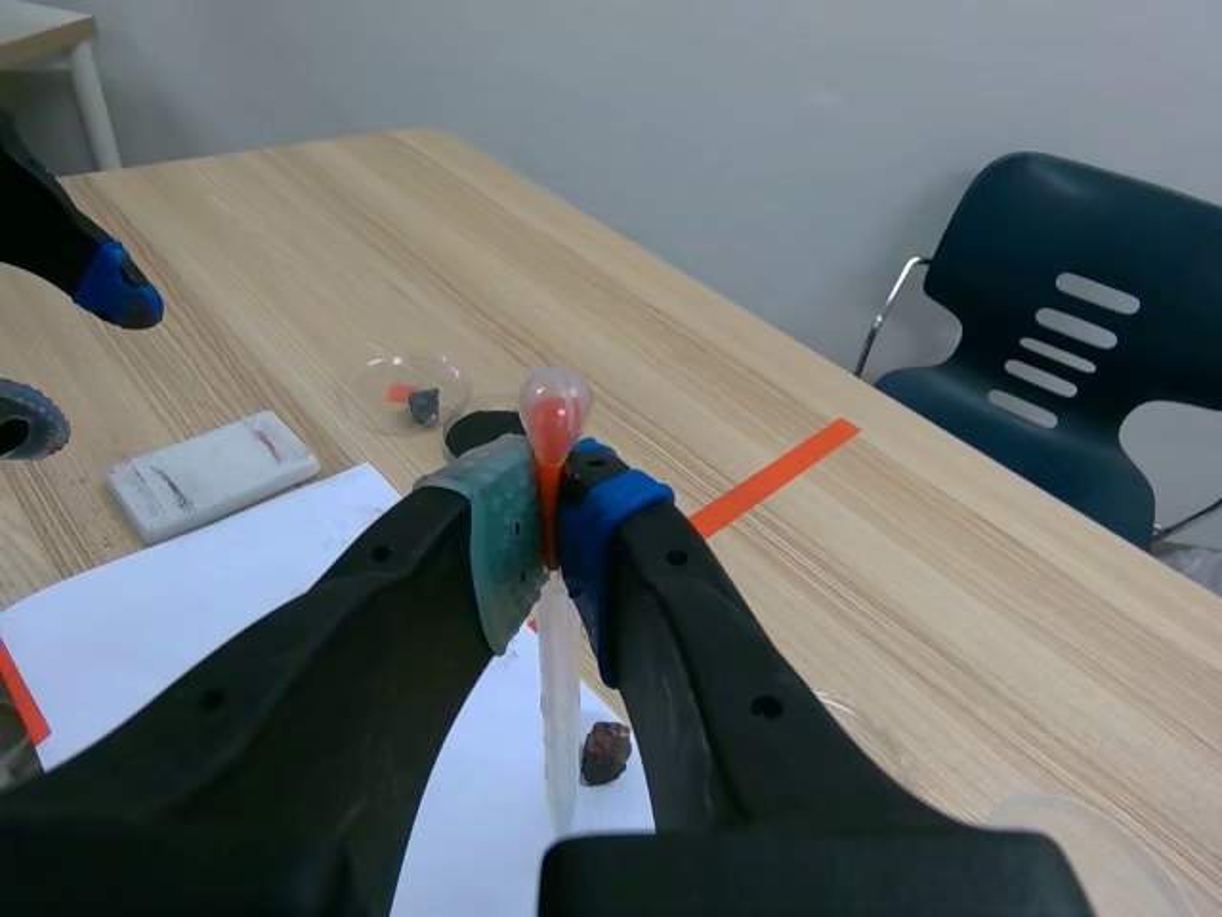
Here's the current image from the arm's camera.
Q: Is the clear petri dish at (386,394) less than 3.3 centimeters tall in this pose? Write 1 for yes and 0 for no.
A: 1
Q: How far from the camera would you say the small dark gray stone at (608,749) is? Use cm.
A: about 34.9 centimeters
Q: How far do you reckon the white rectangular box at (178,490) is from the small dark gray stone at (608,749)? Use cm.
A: about 28.6 centimeters
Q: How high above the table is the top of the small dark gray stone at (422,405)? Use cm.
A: about 2.0 centimeters
